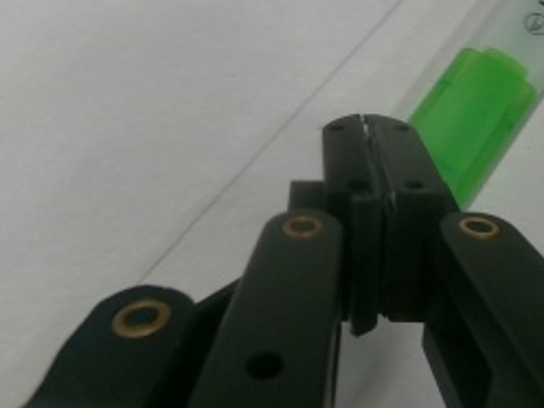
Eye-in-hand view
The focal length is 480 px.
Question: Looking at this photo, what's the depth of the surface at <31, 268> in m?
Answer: 0.126 metres

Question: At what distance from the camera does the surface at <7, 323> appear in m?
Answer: 0.123 metres

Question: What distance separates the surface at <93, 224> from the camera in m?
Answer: 0.128 metres

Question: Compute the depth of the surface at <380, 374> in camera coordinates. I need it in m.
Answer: 0.112 metres

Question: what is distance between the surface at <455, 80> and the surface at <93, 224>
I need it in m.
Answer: 0.100 metres

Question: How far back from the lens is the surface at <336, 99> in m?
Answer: 0.132 metres

